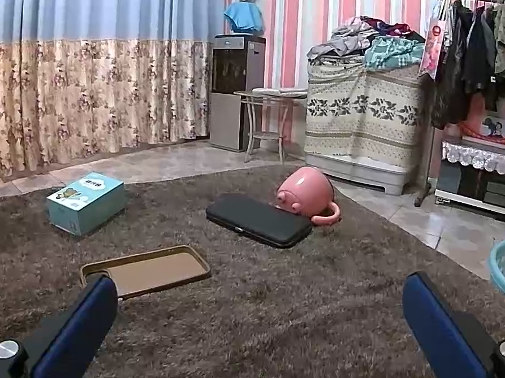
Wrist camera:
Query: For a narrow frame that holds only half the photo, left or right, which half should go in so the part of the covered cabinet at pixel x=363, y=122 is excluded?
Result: Left.
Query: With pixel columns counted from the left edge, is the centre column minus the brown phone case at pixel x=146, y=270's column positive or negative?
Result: Positive.
